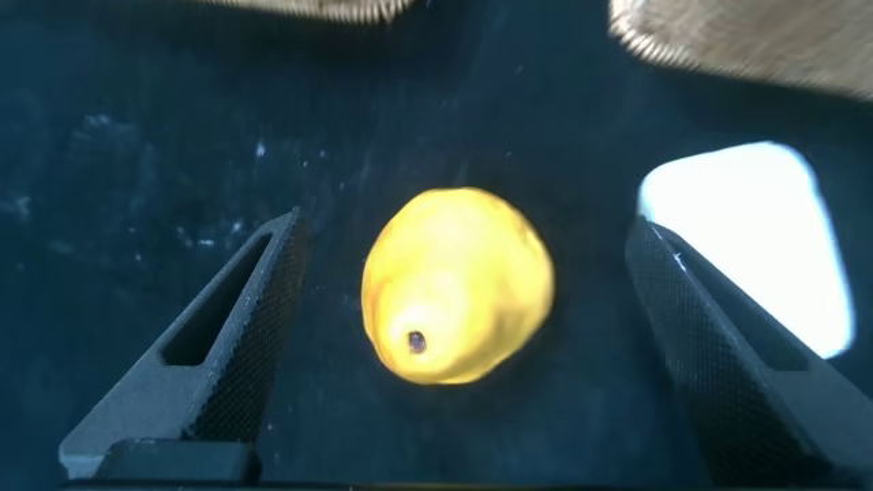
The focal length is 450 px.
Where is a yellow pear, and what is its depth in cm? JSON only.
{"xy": [457, 285], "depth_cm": 12.6}
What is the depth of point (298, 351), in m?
0.198
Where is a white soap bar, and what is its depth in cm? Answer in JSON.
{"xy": [744, 239], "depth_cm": 16.4}
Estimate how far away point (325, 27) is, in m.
0.202
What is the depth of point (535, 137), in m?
0.192
